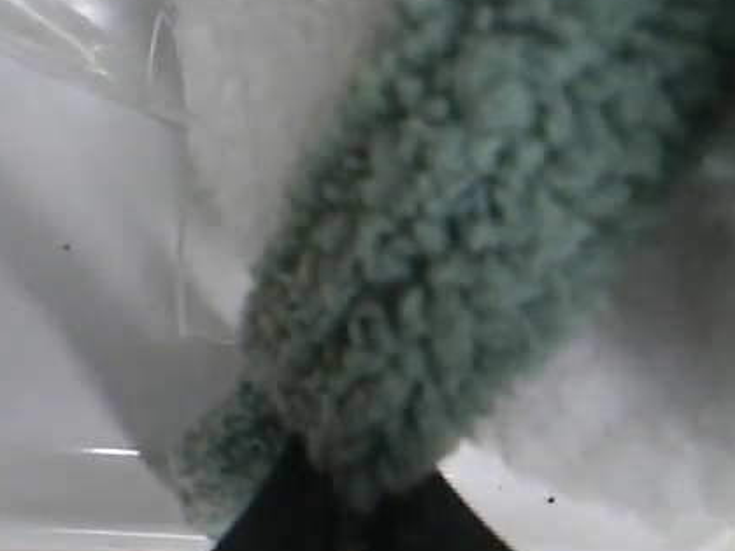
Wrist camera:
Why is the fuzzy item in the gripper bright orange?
The fuzzy item isn't orange; it's a muted green.

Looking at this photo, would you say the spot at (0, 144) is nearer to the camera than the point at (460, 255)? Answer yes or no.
no

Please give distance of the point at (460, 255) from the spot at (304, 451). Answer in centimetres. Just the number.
3.3

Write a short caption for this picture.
Fluffy item held above a pale surface

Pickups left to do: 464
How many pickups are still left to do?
464 pickups

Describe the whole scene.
A fluffy, nubby green item fills much of the view, running from the upper right down to dark gripper tips at the bottom edge. Behind it is a pale, smooth surface with a few dark specks and some shadows. Something clear and shiny, like plastic, is in the upper left, and blurry whitish material lies on either side of the green item.

